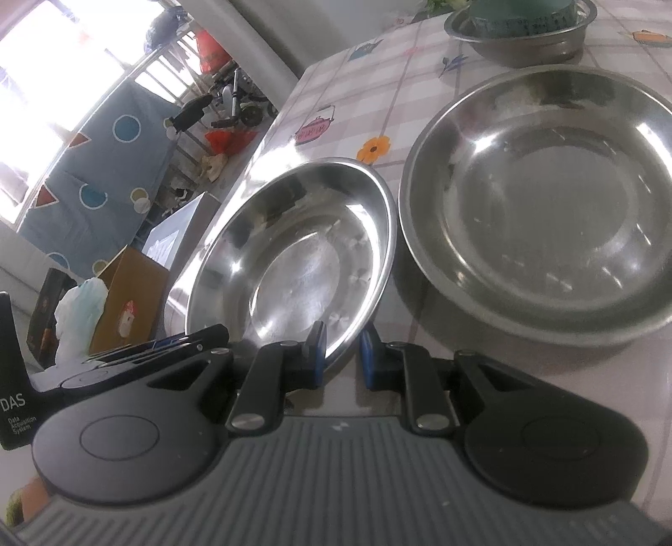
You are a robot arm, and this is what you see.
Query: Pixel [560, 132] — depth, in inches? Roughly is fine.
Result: 6 in
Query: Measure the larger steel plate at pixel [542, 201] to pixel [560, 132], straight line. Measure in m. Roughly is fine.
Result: 0.06 m
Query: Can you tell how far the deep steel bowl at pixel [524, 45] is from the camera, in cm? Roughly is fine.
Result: 18 cm
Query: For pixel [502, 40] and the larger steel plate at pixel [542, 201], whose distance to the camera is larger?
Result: Pixel [502, 40]
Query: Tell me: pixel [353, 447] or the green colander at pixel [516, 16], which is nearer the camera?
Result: Pixel [353, 447]
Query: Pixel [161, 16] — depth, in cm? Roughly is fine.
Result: 149 cm
